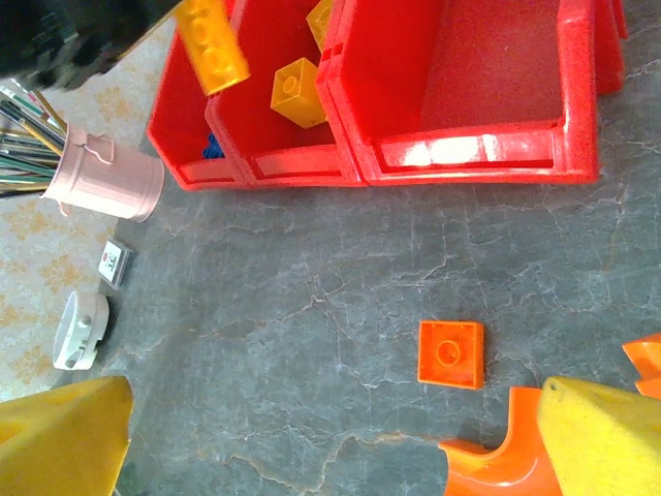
If you pan a magnifier upward starting at the photo's bottom edge, which of the orange square or the curved orange lego at column 517, row 469 does it pass over first?
(A) the orange square (B) the curved orange lego
Answer: B
Should the camera pan right to bring the orange square to the centre of the shot?
(A) no (B) yes
Answer: B
